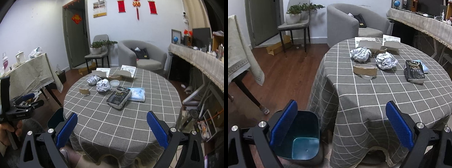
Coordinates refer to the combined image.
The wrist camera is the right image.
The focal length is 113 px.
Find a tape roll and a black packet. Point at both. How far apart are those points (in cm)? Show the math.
Tape roll: at (365, 69), depth: about 26.2 cm
Black packet: at (414, 71), depth: about 26.1 cm
Offset in the image plane: about 14.3 cm
Depth offset = 26.2 - 26.1 = 0.1 cm
Total distance = sqrt(offset in the image plane^2 + depth offset^2) = sqrt(14.3^2 + 0.1^2) = 14.3 cm
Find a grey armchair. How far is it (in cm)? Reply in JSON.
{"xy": [353, 25], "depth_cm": 95.2}
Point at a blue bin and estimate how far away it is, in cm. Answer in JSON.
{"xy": [303, 138], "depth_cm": 57.0}
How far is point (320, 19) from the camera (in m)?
1.636
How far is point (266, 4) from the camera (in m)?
1.779
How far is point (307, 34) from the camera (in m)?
1.711
